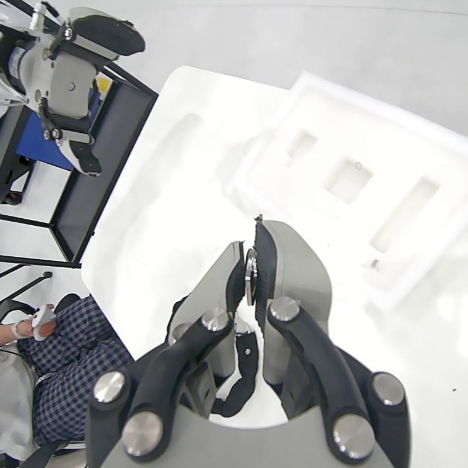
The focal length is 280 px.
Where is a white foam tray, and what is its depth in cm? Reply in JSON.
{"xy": [377, 187], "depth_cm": 35.4}
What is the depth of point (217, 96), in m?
0.56
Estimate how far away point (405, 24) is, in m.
0.98
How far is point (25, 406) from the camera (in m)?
0.75
